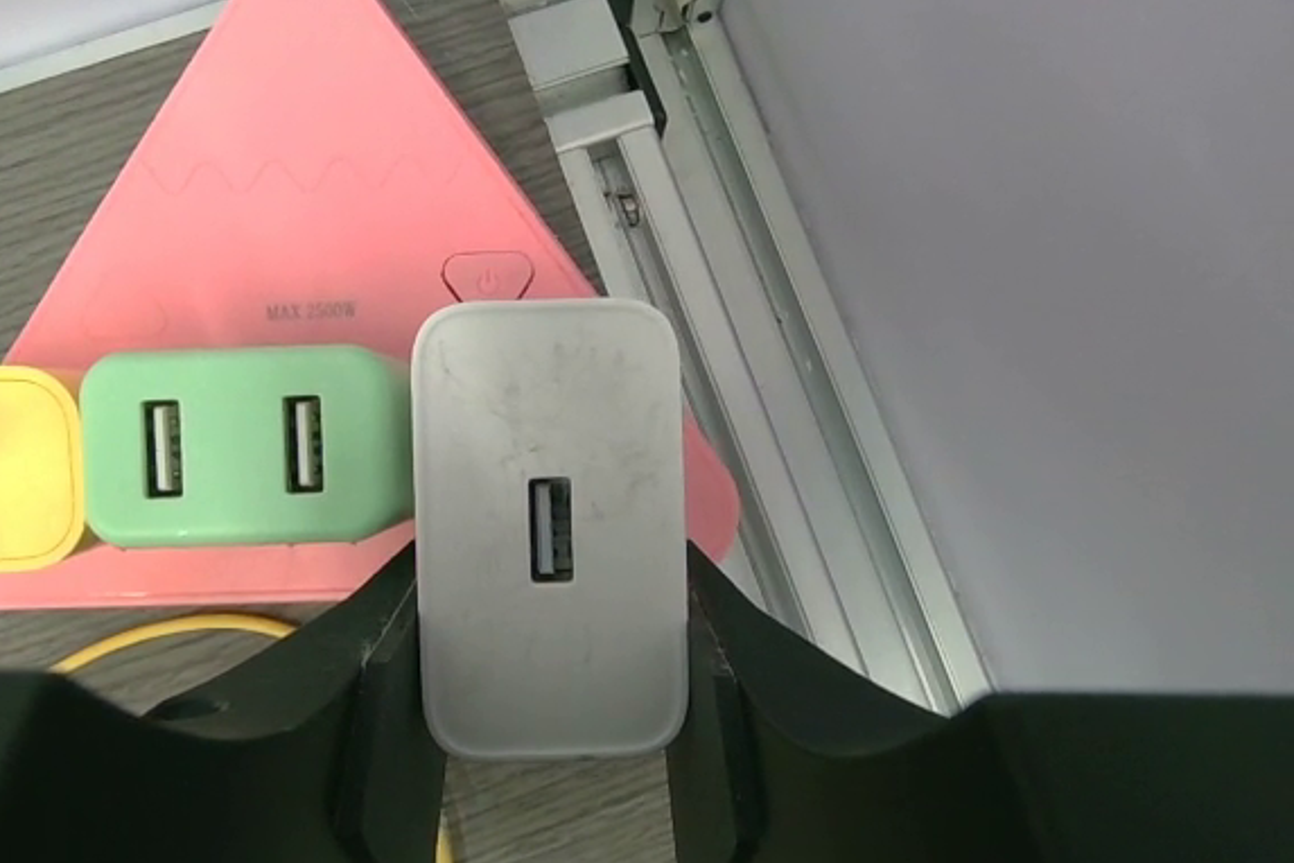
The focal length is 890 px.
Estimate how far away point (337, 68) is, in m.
0.15
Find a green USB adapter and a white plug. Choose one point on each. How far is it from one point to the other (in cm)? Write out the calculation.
Green USB adapter: at (278, 446), depth ≈ 11.0 cm
White plug: at (549, 401), depth ≈ 10.2 cm
Difference in the image plane ≈ 3.4 cm
Depth difference = 11.0 − 10.2 = 0.8 cm
Straight-line distance = √(difference in the image plane² + depth difference²) = √(3.4² + 0.8²) = 3.5 cm
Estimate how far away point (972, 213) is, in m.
0.16
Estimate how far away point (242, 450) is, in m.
0.11
